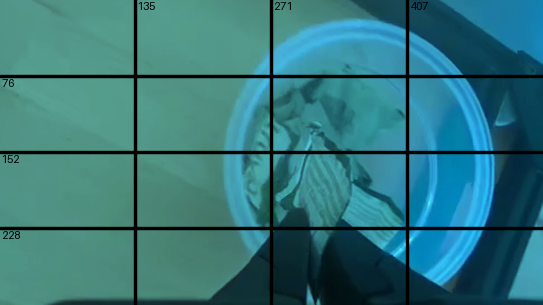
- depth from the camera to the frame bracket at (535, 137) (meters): 0.23
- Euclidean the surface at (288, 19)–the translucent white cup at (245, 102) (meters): 0.12
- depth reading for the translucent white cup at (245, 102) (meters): 0.13
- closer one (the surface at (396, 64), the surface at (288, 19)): surface at (396, 64)
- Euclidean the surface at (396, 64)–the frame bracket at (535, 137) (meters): 0.14
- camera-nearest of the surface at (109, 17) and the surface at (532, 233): surface at (109, 17)
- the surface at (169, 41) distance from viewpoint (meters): 0.20
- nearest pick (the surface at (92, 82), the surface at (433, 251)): surface at (433, 251)
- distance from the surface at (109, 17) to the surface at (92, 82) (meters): 0.04
